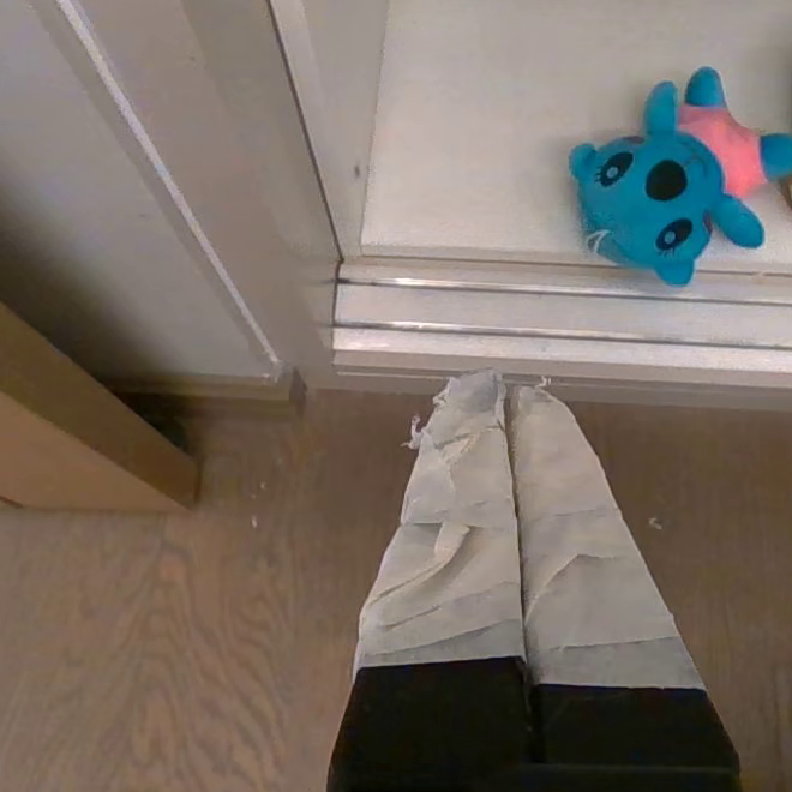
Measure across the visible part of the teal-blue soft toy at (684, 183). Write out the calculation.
Physical size ≈ 16.8 cm
Edges: (595, 251), (753, 131)
Apparent size = √((753 - 595)² + (251 - 131)²) = 198 px
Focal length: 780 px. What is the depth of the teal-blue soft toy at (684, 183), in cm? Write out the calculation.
Distance = focal length · physical size / apparent size = 780 · 16.8 / 198 = 66.2 cm
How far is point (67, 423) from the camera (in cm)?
47.0
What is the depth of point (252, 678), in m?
0.68
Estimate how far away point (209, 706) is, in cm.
67.2
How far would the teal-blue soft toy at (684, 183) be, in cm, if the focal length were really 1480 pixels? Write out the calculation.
Distance = focal length · physical size / apparent size = 1480 · 16.8 / 198 = 125.6 cm
